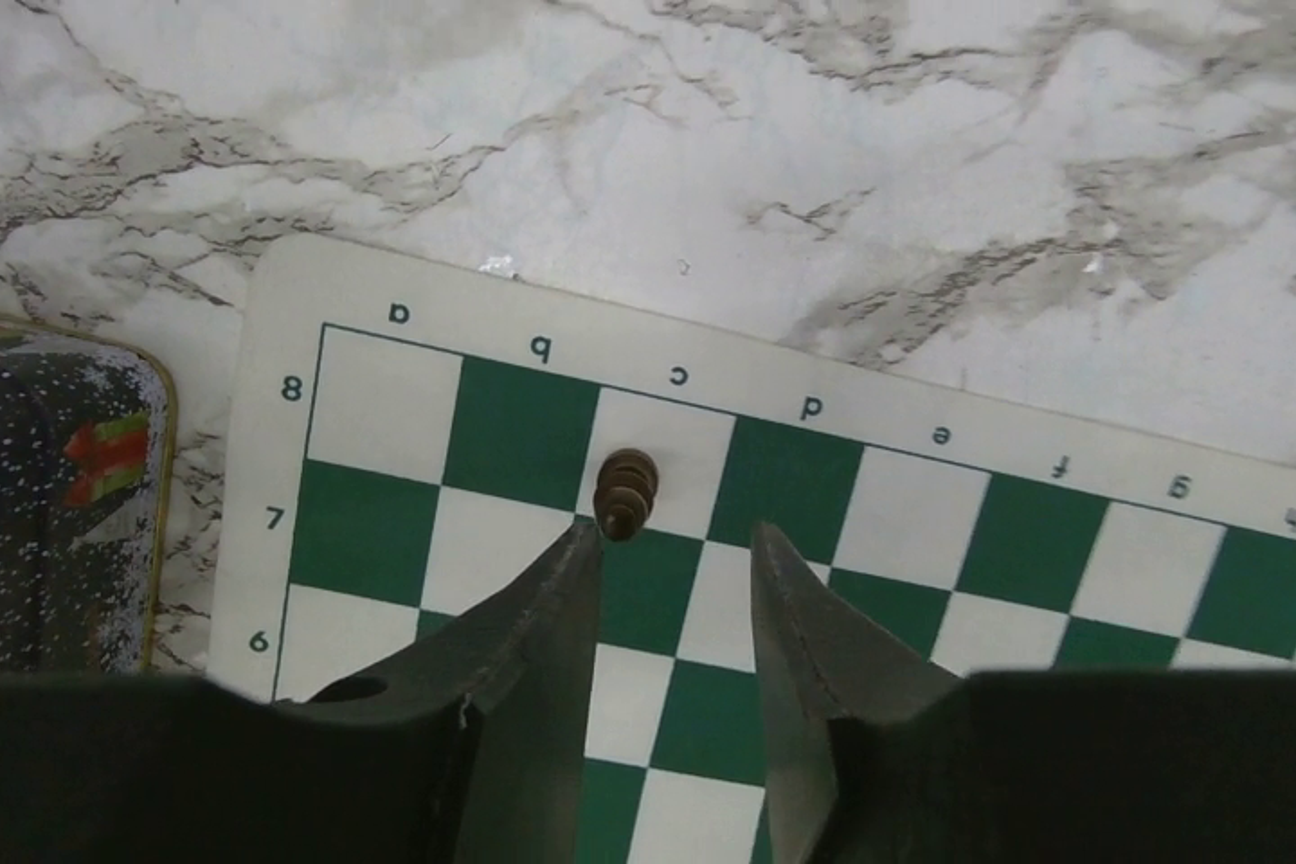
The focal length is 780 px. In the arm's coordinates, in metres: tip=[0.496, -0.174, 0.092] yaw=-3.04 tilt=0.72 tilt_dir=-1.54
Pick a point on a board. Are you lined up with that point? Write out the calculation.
Board: at (1041, 539)
Where the gripper would land, going straight down: (668, 471)
Gap right in the image ≈ 0.107 m
Gap up in the image ≈ -0.022 m
Image right, in the arm's axes = (cos(yaw), sin(yaw)) = (cos(-3.04), sin(-3.04)) = (-0.995, -0.101)
Image up, in the arm's axes = (-sin(yaw), cos(yaw)) = (0.101, -0.995)
Move = gap right * image right + gap up * image up = 0.107 * (-0.995, -0.101) + (-0.022) * (0.101, -0.995) = (-0.109, 0.011) m
New position = tip + move = (0.496, -0.174) + (-0.109, 0.011) = (0.387, -0.163) m
Distance to move = sqrt((-0.109)^2 + 0.011^2) = 0.110 m
Lined up (within 0.02 m)? 0.110 >= 0.02, so no
